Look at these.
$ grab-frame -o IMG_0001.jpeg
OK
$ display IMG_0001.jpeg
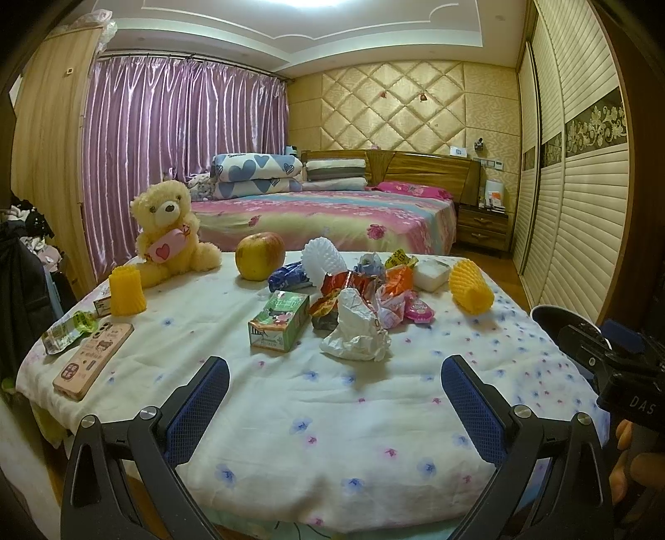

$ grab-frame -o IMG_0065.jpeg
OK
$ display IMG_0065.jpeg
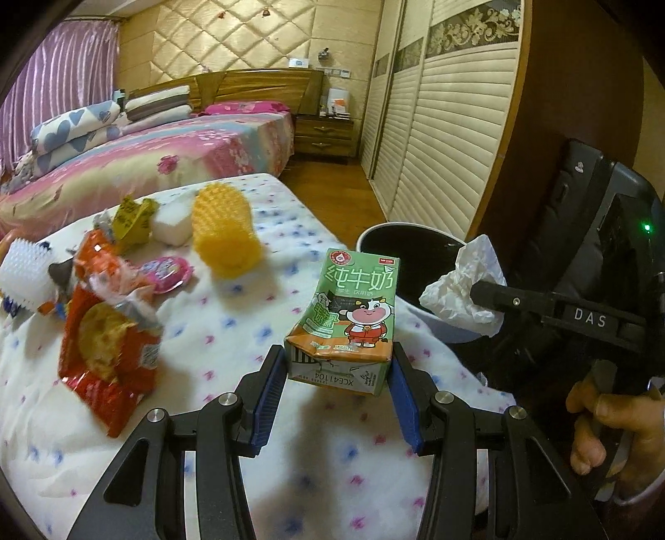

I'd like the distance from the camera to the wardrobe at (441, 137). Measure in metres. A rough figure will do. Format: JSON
{"result_m": 0.8}
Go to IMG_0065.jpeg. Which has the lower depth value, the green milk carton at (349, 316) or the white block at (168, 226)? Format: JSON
{"result": "green milk carton"}
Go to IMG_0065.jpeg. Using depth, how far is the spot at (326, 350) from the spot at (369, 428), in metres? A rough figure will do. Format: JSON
{"result_m": 0.1}
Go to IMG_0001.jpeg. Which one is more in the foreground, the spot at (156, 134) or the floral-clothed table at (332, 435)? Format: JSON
{"result": "floral-clothed table at (332, 435)"}
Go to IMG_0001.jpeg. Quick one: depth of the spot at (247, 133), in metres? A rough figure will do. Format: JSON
{"result_m": 2.4}
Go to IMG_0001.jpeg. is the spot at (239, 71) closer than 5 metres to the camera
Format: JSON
{"result": true}
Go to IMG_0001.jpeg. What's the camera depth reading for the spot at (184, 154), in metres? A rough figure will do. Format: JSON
{"result_m": 1.9}
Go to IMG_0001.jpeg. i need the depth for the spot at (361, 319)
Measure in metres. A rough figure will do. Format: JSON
{"result_m": 0.3}
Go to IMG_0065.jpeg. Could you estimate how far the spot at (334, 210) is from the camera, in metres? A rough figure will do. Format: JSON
{"result_m": 1.4}
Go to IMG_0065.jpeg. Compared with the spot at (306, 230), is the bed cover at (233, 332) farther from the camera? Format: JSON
{"result": false}
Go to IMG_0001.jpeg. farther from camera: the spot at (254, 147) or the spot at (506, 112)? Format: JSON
{"result": "spot at (254, 147)"}
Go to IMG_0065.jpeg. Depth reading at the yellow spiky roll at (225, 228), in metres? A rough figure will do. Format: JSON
{"result_m": 0.2}
